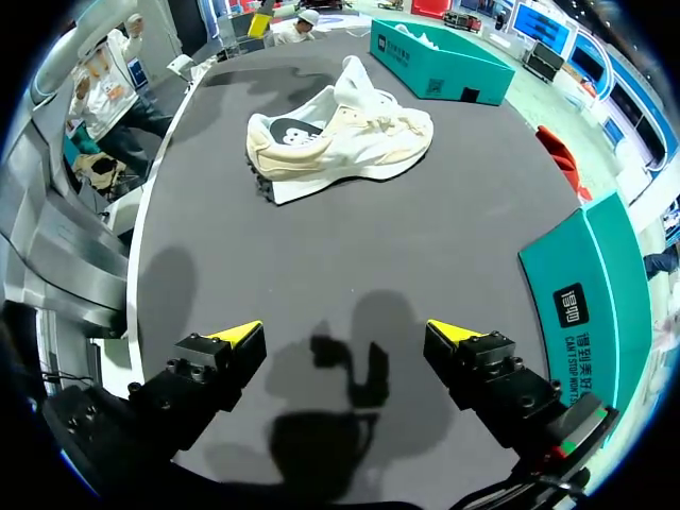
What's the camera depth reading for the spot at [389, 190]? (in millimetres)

315 millimetres

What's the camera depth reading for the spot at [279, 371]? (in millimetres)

220 millimetres

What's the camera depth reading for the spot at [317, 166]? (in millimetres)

266 millimetres

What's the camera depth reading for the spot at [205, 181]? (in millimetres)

331 millimetres

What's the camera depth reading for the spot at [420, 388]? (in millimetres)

210 millimetres

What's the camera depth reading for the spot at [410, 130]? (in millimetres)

281 millimetres

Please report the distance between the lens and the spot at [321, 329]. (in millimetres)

241 millimetres

